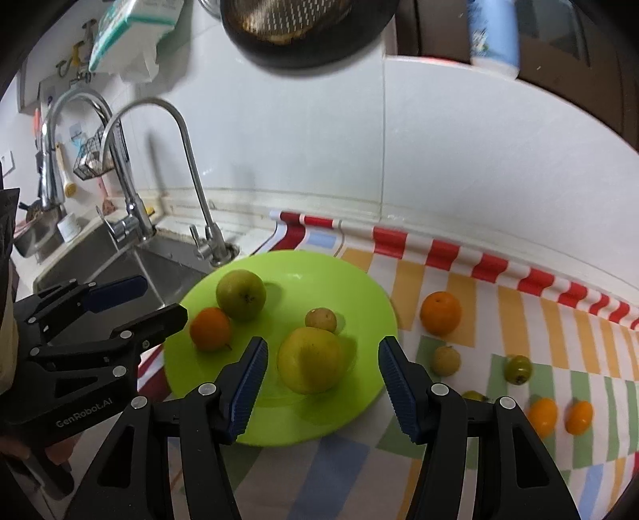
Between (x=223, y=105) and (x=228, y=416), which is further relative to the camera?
(x=223, y=105)

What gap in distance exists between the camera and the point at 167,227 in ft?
1.486

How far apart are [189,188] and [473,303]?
52.9 centimetres

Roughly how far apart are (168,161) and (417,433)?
0.581 meters

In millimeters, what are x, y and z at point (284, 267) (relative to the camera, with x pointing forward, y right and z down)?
(286, -45, -9)

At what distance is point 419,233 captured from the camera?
279 millimetres

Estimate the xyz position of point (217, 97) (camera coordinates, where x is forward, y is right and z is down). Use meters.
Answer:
(0.278, -0.163, -0.272)

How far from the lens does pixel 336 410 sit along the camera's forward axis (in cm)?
15.5

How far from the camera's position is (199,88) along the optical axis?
10.79 inches

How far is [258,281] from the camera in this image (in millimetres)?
226

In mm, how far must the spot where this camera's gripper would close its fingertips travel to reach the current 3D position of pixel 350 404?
64

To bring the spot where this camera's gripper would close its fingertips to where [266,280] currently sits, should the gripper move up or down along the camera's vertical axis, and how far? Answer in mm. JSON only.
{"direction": "up", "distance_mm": 31}

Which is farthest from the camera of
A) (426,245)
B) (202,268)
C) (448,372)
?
(202,268)

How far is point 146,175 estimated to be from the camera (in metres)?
0.473

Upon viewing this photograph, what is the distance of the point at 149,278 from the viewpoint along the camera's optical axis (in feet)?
1.135

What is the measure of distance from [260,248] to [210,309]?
0.162 m

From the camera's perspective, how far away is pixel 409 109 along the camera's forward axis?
208mm

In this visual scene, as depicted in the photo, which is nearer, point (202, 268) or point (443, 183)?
point (443, 183)

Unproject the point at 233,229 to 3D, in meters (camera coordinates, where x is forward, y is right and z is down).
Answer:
(0.399, -0.154, -0.079)

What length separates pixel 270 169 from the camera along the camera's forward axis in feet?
1.090

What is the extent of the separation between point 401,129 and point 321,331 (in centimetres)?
22.5

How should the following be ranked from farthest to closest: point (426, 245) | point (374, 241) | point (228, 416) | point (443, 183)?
point (374, 241) → point (426, 245) → point (443, 183) → point (228, 416)

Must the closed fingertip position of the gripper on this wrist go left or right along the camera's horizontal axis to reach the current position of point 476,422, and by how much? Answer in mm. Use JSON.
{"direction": "right", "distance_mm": 50}

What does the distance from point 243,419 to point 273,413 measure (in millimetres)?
100

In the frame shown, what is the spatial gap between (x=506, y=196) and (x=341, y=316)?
0.761 ft

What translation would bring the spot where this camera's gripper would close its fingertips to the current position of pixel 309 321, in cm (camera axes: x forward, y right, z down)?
(8.2, -1.3, 0.3)

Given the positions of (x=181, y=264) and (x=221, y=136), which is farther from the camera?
(x=181, y=264)
